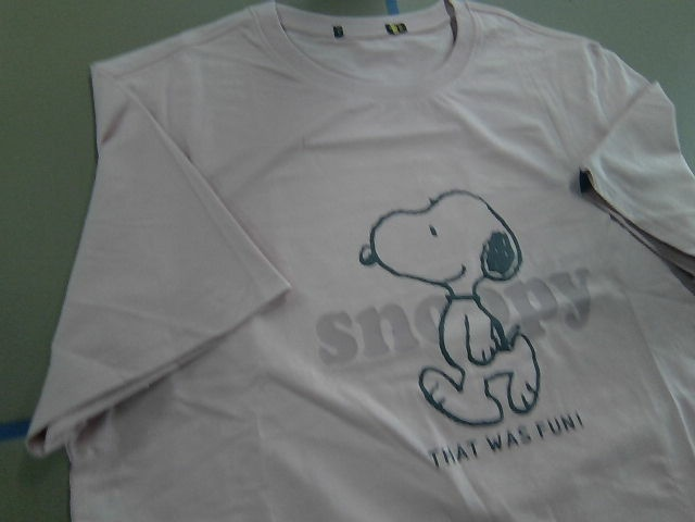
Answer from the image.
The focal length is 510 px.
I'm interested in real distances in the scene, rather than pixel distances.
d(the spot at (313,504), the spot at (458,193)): 24.0 cm
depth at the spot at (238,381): 31.1 cm
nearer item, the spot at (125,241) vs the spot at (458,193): the spot at (125,241)
